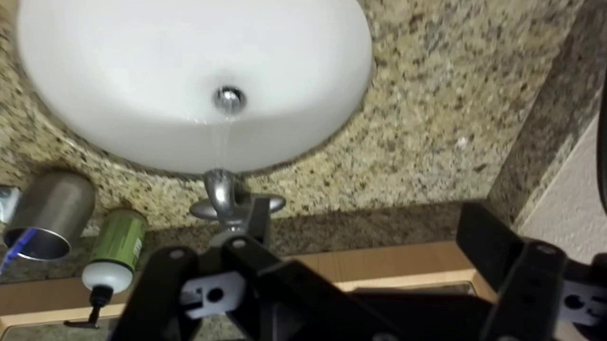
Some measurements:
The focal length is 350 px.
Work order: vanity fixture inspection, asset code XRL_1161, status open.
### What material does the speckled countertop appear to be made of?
The countertop appears to be made of granite.

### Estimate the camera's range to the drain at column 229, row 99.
44.1 centimeters

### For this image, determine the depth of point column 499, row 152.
54.3 centimeters

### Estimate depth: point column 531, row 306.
8.3 centimeters

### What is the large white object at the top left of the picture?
It is a sink basin.

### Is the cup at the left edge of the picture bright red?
No, it is a metallic grey.

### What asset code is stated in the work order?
XRL_1161

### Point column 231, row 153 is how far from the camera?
50.6 centimeters

